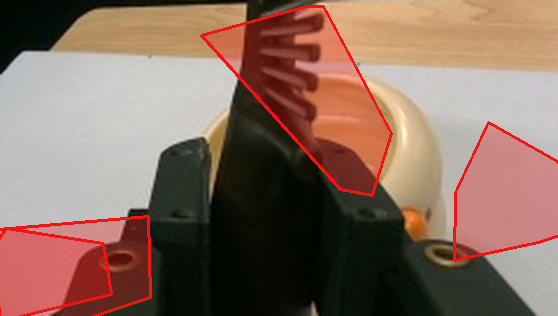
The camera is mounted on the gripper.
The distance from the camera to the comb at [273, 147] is 8.5 centimeters.
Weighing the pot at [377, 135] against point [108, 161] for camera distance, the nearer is the pot at [377, 135].
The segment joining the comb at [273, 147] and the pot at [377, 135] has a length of 14.4 centimeters.
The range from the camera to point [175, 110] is 39.7 centimeters.
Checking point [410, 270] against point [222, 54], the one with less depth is point [410, 270].
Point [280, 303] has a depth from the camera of 9.0 centimeters.
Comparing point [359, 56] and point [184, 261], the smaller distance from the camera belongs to point [184, 261].
